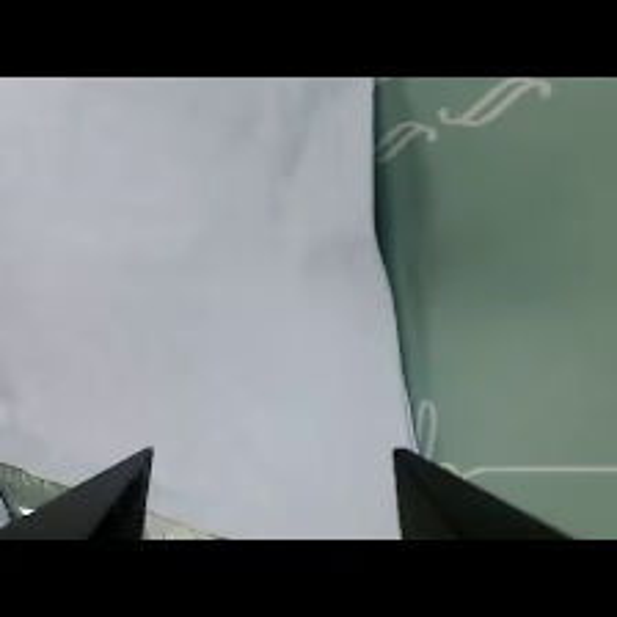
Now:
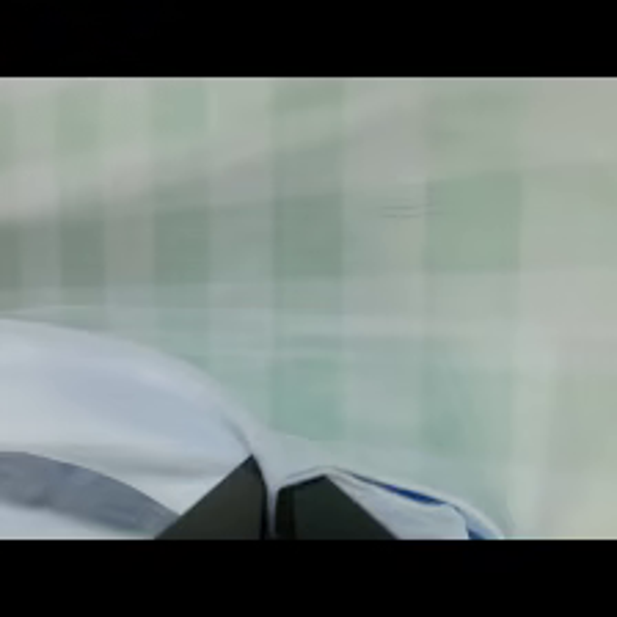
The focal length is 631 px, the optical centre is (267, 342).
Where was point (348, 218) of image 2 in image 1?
out of view
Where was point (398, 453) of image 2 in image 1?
out of view
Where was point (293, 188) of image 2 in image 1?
out of view
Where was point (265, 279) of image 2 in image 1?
out of view
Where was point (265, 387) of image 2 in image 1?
out of view
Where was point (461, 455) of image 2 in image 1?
out of view
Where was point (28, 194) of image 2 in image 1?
out of view
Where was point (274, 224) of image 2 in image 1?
out of view
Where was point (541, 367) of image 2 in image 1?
out of view
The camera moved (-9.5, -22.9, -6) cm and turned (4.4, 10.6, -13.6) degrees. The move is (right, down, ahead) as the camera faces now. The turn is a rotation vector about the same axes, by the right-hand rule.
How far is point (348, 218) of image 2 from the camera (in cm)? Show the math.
Same point in image 1: out of view, so can't triangulate
Depth ≈ 29.5 cm
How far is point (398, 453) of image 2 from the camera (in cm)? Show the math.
Same point in image 1: out of view, so can't triangulate
Depth ≈ 29.5 cm
